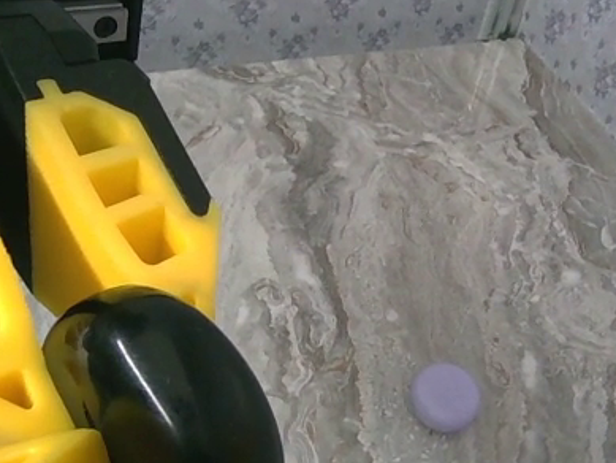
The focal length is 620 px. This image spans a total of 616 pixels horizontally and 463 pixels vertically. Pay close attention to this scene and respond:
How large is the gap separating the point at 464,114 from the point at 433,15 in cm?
20.3

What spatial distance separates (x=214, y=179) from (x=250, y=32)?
0.825 ft

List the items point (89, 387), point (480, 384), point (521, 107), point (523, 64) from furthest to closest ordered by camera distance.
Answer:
point (523, 64) > point (521, 107) > point (480, 384) > point (89, 387)

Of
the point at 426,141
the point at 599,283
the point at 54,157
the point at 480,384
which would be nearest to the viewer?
the point at 54,157

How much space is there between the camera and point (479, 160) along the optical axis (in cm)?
61.7

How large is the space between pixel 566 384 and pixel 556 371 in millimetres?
12

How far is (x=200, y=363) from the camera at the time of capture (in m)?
0.09

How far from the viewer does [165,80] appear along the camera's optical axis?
667 mm

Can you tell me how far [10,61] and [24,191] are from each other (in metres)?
0.02

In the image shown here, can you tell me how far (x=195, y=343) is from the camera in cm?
8.7

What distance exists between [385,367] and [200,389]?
0.39 metres

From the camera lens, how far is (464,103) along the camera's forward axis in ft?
2.23

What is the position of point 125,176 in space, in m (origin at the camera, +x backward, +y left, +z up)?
(-0.117, 0.033, 0.010)

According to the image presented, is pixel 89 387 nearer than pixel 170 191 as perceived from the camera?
Yes

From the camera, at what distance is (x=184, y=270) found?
10.8cm

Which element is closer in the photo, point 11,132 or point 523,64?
point 11,132

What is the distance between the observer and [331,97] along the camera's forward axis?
0.67 meters

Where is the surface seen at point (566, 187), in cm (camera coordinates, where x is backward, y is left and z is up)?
(-60.2, -26.2, 4.4)

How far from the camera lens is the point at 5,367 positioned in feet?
0.30

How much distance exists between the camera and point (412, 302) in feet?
1.63

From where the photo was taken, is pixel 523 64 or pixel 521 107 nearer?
pixel 521 107

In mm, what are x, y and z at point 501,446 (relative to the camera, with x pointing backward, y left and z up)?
(-420, -134, -150)

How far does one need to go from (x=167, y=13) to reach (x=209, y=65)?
0.246ft
